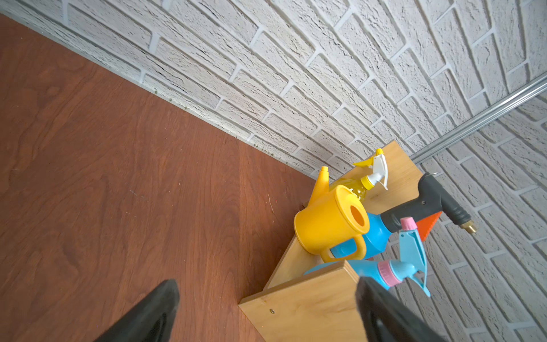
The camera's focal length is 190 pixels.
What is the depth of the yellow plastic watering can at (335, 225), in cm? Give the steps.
Physical size ≈ 13.5 cm
Edge pixels: (319, 255), (353, 193)
Apparent size = √((353 - 319)² + (255 - 193)²) = 71 px
Depth = focal length · physical size / apparent size = 190 · 13.5 / 71 = 36.1 cm
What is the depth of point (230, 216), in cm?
41.8
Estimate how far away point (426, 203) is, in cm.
35.3
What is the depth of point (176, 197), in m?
0.365
